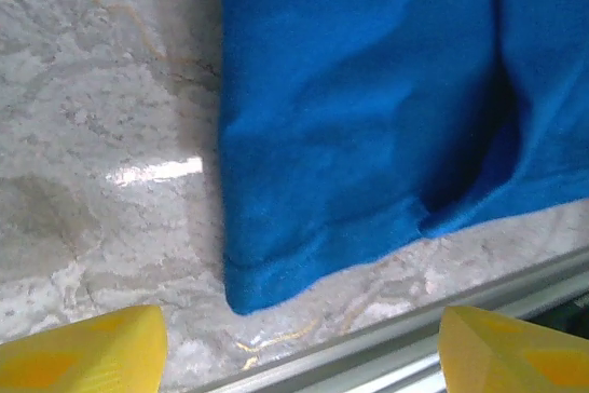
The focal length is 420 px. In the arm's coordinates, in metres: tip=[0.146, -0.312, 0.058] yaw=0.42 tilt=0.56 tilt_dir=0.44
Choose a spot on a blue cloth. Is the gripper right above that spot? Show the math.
Blue cloth: pixel (427, 63)
Going straight down, the gripper lands at: (232, 244)
Offset right in the picture: about 0.071 m
Offset up in the picture: about 0.044 m
Picture right, in the arm's axes = (cos(yaw), sin(yaw)) = (cos(0.42), sin(0.42)) = (0.913, 0.408)
Picture up, in the arm's axes = (-sin(yaw), cos(yaw)) = (-0.408, 0.913)
Move = offset right * picture right + offset up * picture up = 0.071 * (0.913, 0.408) + 0.044 * (-0.408, 0.913) = (0.047, 0.069) m
New position = tip + move = (0.146, -0.312) + (0.047, 0.069) = (0.193, -0.243) m
Length of the move = sqrt(0.047^2 + 0.069^2) = 0.083 m
Lined up (within 0.02 m)? 0.083 >= 0.02, so no
